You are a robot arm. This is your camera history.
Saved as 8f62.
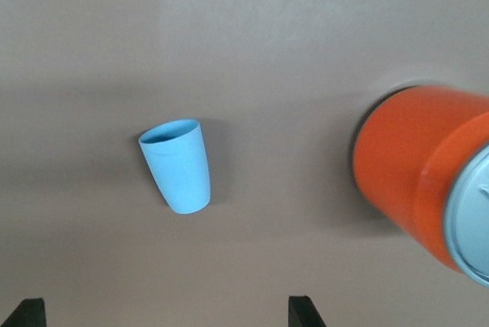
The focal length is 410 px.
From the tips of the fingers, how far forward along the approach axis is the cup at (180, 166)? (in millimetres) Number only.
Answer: 332
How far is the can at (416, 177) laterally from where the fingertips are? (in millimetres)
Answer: right by 230
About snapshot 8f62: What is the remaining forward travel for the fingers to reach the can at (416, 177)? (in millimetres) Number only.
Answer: 238
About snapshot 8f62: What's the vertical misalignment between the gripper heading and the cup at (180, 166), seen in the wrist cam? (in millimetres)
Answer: up by 5
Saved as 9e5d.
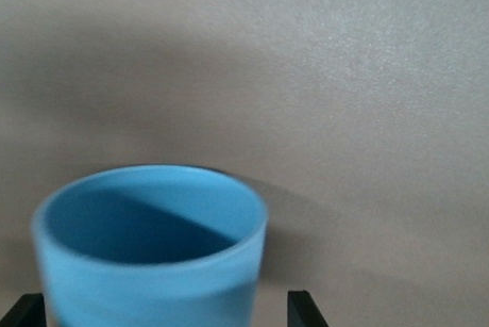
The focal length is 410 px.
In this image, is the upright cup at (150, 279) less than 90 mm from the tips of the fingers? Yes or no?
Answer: yes
